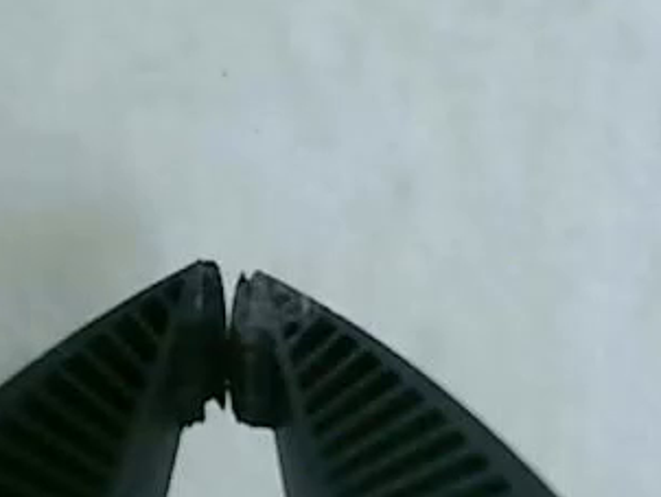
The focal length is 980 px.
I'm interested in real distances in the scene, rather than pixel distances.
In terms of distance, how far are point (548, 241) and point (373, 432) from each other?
0.086 meters

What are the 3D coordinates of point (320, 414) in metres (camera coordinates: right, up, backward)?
(-0.001, -0.018, -0.108)

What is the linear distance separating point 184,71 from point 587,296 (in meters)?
0.085

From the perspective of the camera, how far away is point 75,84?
0.524 feet

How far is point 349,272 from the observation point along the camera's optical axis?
16.9cm

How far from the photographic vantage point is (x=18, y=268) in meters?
0.158

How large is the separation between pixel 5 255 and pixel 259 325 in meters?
0.056

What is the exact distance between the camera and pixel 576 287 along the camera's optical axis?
0.186 m

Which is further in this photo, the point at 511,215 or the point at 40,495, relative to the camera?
the point at 511,215

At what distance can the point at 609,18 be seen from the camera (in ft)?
0.602

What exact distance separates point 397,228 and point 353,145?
1.6cm

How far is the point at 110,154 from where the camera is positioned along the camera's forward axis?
0.159 meters

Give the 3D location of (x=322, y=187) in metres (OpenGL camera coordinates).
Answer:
(-0.001, 0.010, -0.168)

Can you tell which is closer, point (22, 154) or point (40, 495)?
point (40, 495)

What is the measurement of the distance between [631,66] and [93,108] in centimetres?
9.9

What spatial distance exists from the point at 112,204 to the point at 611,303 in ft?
0.309

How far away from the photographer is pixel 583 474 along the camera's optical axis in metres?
0.185

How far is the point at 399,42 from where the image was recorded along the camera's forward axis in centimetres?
17.3

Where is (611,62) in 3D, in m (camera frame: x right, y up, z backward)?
(0.052, 0.035, -0.184)

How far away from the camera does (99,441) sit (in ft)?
0.338
